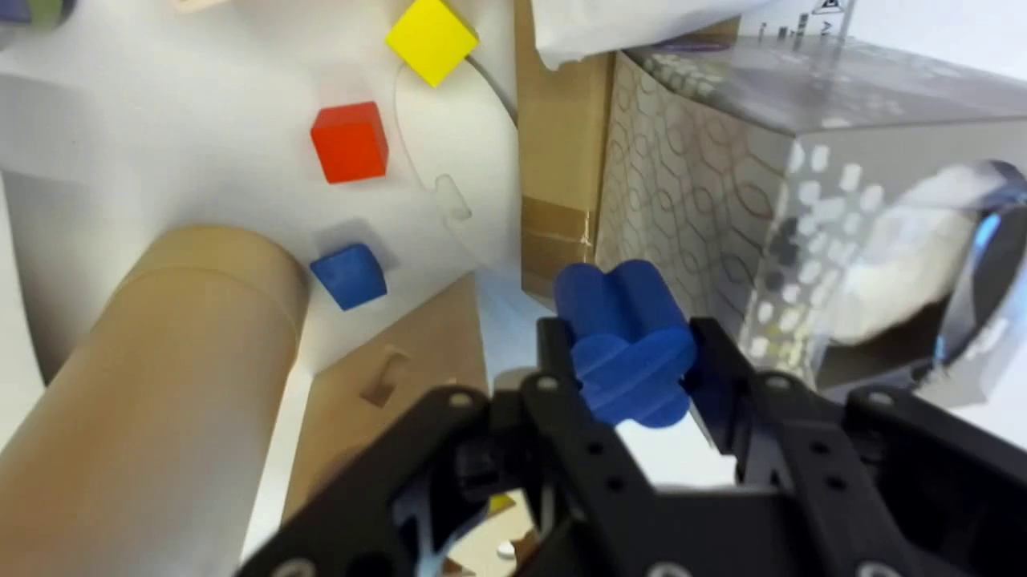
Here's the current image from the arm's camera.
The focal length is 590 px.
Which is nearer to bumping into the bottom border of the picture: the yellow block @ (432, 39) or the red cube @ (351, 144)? the red cube
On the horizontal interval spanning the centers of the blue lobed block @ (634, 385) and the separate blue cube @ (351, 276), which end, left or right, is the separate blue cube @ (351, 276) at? left
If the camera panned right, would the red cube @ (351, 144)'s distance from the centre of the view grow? yes
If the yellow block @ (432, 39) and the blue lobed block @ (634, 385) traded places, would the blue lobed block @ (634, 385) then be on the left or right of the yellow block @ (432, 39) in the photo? left
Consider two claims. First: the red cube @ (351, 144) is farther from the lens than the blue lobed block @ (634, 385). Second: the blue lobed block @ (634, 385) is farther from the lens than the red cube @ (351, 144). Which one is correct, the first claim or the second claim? the first claim
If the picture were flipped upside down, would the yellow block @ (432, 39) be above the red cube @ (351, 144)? no
